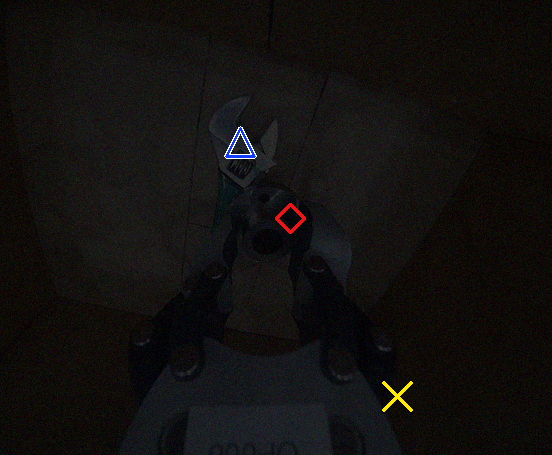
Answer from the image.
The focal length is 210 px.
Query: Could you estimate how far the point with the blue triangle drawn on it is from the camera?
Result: 11.5cm
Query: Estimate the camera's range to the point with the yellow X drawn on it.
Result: 14.1cm
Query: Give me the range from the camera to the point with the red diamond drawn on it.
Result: 12.1cm
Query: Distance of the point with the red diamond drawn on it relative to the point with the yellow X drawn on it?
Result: 15.8cm
